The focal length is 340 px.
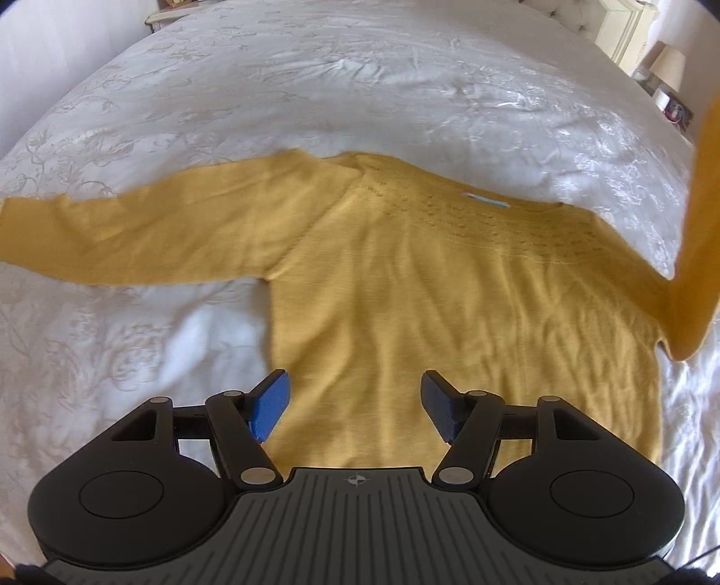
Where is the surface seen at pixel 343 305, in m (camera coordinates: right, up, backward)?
(-0.010, -0.004, -0.258)

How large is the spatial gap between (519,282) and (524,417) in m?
0.227

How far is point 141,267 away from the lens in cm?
24.9

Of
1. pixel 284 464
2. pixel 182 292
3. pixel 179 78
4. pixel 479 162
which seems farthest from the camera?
pixel 179 78

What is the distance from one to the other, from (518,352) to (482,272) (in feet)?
0.254

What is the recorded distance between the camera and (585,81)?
0.667 meters

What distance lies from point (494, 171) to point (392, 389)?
289 mm

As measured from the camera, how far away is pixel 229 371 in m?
0.224

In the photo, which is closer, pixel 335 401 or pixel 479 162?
pixel 335 401

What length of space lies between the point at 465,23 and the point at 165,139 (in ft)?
3.252

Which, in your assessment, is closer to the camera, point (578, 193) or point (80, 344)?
point (80, 344)

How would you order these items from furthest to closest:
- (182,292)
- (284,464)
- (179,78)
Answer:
(179,78)
(182,292)
(284,464)

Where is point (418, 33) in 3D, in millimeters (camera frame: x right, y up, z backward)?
(154, 655, -618)

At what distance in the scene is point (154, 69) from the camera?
43.2 centimetres

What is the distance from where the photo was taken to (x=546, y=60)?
2.269 ft

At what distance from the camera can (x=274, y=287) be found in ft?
0.834

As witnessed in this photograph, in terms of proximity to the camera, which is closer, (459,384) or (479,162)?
(459,384)

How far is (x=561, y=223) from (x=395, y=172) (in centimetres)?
20.4

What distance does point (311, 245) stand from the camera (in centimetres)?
27.9

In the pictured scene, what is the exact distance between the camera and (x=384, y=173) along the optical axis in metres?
0.325

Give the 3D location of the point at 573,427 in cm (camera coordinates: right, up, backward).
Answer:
(6.1, -3.6, -7.4)

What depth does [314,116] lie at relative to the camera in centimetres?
36.8

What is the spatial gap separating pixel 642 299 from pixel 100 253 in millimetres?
587
